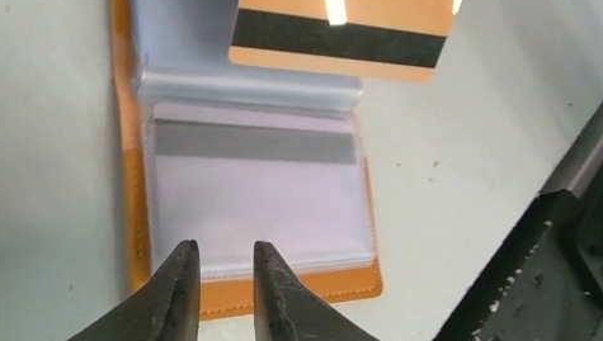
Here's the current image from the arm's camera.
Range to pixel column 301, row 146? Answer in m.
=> 0.21 metres or so.
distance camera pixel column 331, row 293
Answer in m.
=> About 0.21 metres from the camera.
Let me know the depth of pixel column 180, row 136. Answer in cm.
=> 18 centimetres or so.
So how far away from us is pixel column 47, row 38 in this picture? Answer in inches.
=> Looks like 7 inches.
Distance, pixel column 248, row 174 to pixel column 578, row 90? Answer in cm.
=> 26 centimetres or so.
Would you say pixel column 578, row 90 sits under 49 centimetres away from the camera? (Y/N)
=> Y
